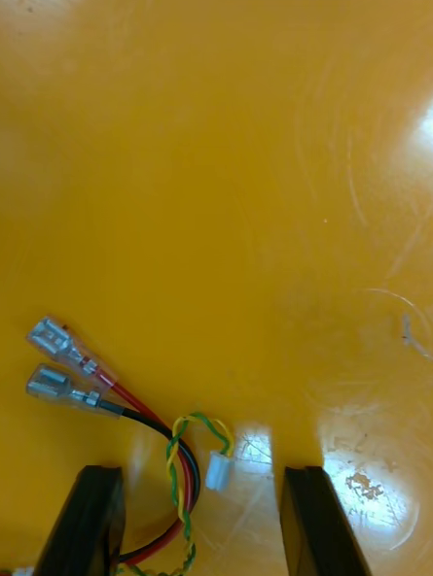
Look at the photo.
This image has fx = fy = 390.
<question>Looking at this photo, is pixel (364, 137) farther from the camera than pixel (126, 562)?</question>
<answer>no</answer>
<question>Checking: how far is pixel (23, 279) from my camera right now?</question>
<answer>3.3 inches</answer>
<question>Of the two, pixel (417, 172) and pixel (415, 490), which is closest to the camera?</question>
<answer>pixel (417, 172)</answer>
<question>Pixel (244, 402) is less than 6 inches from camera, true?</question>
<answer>yes</answer>
